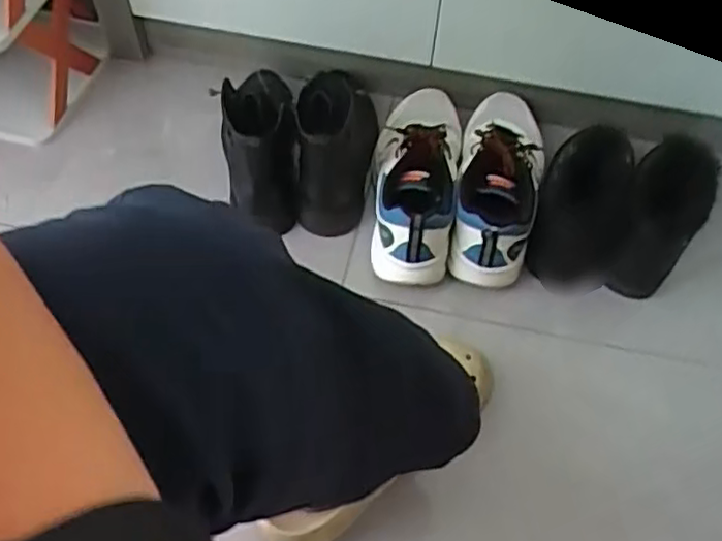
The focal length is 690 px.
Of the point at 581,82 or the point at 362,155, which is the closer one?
the point at 362,155

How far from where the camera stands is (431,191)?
82.2cm

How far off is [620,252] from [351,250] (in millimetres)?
322

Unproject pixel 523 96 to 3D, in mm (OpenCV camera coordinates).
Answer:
(216, -232, 923)

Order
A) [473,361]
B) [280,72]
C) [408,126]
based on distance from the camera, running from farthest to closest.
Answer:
[280,72] > [408,126] > [473,361]

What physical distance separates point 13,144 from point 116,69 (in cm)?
18.3

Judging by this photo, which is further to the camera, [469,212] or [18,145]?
[18,145]

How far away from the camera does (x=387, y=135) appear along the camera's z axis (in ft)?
2.96

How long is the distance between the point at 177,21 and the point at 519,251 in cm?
57.5

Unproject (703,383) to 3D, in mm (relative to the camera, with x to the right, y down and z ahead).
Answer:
(378, 125, 762)

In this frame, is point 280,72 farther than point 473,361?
Yes

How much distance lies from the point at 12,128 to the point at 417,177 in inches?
23.81

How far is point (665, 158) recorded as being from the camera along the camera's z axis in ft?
2.43

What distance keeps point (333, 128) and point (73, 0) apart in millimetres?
647

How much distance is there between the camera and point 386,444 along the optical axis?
0.49 m

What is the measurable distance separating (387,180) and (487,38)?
0.26m

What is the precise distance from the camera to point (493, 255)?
30.55 inches

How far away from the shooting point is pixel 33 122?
3.285 ft

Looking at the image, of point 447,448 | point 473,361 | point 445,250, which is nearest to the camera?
point 447,448

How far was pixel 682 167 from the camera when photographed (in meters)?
0.73

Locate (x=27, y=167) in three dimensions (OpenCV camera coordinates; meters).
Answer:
(-0.505, -0.156, 1.047)

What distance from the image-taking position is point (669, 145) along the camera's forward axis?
0.74m

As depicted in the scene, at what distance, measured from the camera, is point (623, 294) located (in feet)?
2.65
